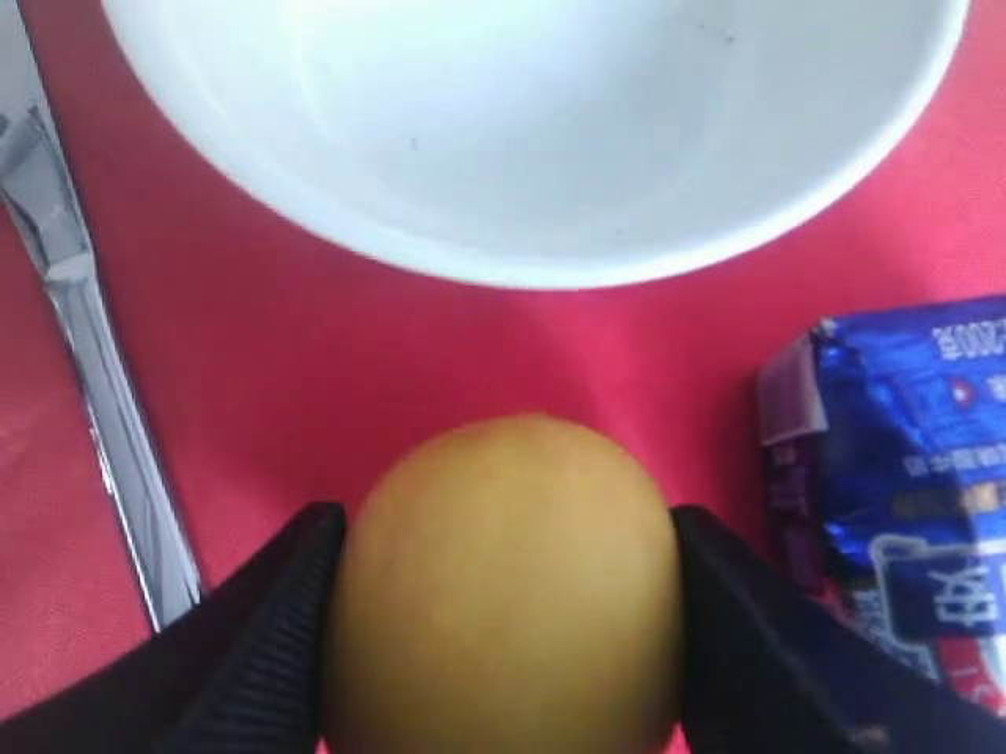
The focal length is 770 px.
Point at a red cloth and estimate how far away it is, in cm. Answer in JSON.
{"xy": [316, 362], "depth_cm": 14.8}
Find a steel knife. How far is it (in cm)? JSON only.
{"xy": [95, 362], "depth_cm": 14.6}
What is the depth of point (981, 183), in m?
0.157
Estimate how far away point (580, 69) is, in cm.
15.8
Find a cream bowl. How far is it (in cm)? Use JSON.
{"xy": [535, 128], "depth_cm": 15.5}
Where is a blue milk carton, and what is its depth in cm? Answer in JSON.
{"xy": [904, 456], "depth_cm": 10.8}
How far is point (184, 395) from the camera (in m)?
0.146
